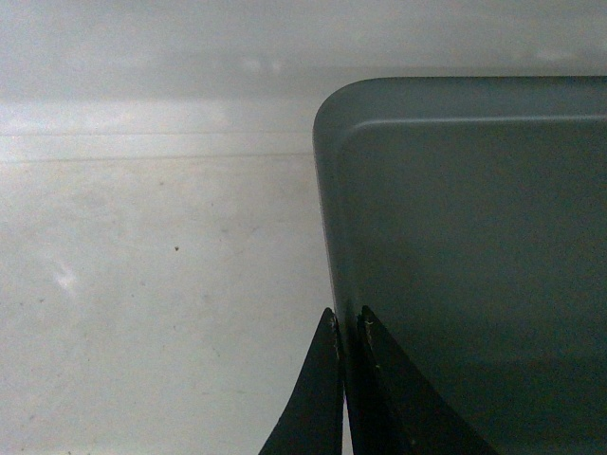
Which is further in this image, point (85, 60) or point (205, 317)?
point (85, 60)

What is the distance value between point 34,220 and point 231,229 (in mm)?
137

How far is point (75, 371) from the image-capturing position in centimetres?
19.1

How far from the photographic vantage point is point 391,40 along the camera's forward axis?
0.263 metres

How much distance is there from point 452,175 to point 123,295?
0.189 meters

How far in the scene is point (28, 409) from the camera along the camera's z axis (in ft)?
0.587

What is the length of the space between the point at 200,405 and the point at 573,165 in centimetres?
19.5

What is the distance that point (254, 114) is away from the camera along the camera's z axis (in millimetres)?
291

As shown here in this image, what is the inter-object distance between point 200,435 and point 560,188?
0.184m

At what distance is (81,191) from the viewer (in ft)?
0.925

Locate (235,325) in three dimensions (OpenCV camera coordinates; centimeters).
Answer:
(-4.1, 5.1, 21.0)

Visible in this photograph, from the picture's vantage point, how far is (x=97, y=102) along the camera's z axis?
0.896 ft

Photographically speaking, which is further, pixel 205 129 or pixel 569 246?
pixel 205 129

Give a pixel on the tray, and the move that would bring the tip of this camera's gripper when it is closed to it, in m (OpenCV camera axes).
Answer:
[474, 238], offset (0.046, -0.021, 0.025)

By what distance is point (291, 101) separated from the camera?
287mm

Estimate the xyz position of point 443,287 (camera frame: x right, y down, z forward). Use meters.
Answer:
(0.040, 0.016, 0.113)

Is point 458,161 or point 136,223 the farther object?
point 136,223

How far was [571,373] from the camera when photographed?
0.323 ft
